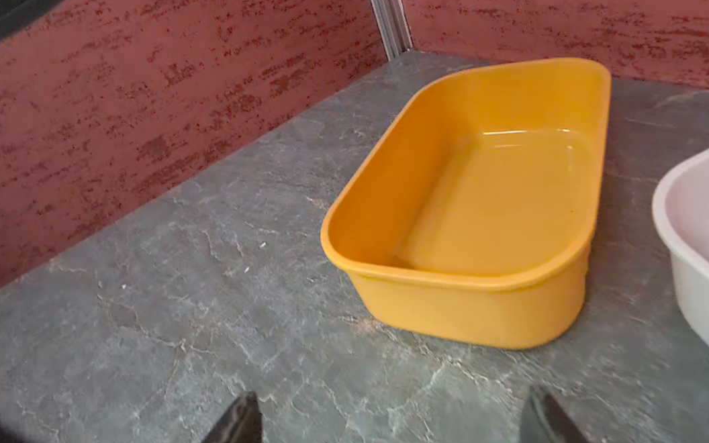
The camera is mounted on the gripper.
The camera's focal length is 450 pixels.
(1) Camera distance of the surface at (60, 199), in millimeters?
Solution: I'd say 611mm.
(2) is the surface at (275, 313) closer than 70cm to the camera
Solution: yes
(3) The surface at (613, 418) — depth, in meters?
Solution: 0.22m from the camera.
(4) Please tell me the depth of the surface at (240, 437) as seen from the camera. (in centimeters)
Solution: I'd say 9cm.
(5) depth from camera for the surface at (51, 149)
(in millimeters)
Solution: It's roughly 584mm from the lens.
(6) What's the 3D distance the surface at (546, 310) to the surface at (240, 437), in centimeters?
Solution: They're about 18cm apart.
